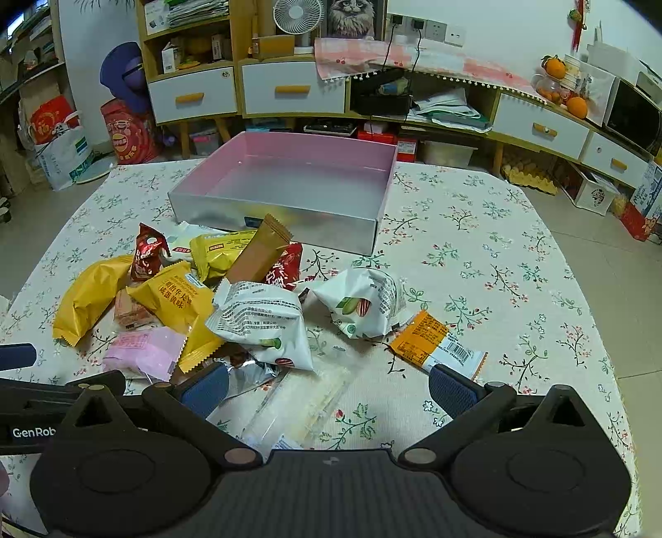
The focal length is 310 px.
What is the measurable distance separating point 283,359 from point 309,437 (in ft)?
0.192

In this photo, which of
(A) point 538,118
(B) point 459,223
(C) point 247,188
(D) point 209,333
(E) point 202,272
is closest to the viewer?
(D) point 209,333

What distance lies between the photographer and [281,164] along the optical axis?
441mm

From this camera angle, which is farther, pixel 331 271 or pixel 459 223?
pixel 459 223

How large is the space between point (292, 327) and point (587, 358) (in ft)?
0.986

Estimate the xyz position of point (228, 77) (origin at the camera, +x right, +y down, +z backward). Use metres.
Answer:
(-0.368, -0.760, -0.844)

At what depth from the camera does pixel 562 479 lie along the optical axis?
0.038 meters

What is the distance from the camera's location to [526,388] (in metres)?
0.222

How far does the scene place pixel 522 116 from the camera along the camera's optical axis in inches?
33.45

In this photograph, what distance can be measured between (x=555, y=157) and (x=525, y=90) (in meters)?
0.549

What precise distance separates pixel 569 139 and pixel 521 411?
1373 mm

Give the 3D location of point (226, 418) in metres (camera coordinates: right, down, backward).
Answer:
(-0.078, 0.093, -0.205)

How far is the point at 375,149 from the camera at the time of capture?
16.14 inches

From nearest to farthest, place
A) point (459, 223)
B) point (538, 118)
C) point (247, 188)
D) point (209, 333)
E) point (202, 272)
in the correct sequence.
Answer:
point (209, 333), point (202, 272), point (459, 223), point (247, 188), point (538, 118)

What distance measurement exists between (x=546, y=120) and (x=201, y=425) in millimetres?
1343

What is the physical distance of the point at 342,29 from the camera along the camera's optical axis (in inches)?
34.63

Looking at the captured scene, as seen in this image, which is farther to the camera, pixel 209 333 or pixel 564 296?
pixel 564 296

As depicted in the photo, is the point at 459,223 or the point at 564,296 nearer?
the point at 564,296

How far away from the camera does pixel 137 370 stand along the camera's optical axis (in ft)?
0.609

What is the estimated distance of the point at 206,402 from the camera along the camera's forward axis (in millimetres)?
106

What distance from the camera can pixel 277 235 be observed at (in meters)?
0.258

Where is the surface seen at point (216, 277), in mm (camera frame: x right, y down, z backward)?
(-109, -14, -274)

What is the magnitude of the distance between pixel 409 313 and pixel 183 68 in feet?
3.967
